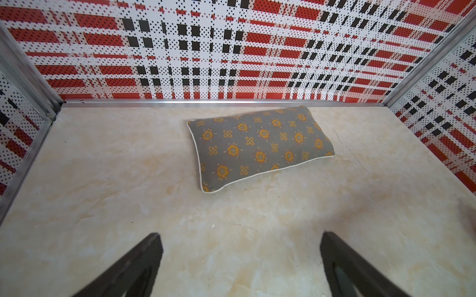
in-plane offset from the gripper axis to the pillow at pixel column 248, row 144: Right 1.8 cm, down 7.5 cm.
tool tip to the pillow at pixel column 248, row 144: 28.1 cm.
